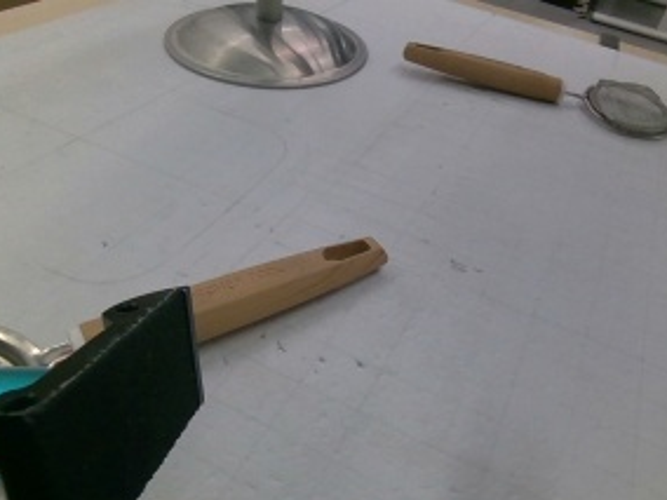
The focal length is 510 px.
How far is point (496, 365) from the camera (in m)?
0.204
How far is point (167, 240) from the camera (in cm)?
22.6
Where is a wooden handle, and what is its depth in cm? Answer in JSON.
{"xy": [496, 76], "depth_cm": 37.3}
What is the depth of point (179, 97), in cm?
31.5
